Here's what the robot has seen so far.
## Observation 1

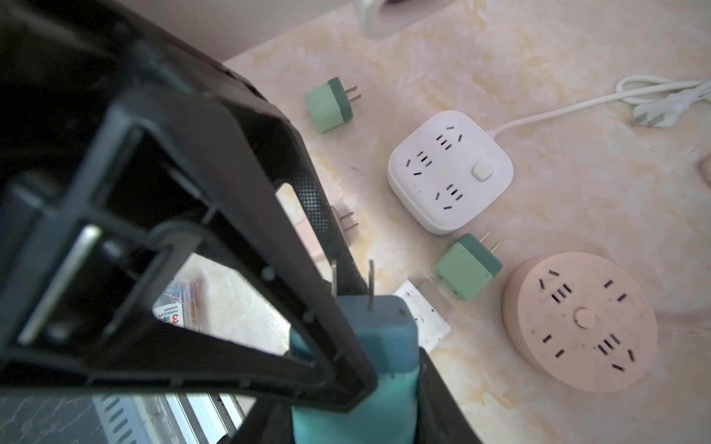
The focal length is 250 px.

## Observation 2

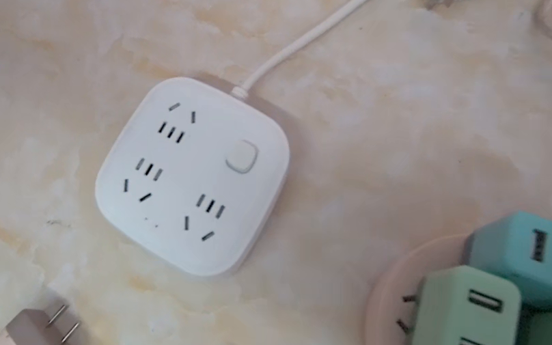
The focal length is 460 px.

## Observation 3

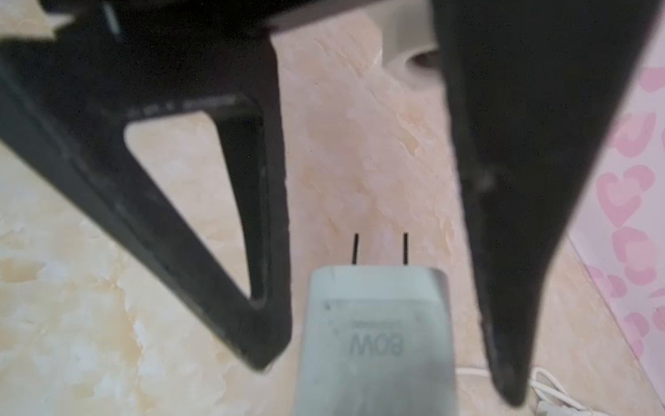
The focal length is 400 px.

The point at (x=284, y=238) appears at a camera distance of 108 mm.
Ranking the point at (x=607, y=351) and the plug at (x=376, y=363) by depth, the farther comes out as the point at (x=607, y=351).
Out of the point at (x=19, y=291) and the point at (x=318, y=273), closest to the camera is the point at (x=318, y=273).
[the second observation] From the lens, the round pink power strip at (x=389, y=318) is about 244 mm away.
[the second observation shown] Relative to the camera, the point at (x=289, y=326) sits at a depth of 267 mm.
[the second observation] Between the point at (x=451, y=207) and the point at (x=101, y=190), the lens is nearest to the point at (x=101, y=190).
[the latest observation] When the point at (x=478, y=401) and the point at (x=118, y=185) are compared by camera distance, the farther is the point at (x=478, y=401).
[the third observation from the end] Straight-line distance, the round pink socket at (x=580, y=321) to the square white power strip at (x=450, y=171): 154 mm.
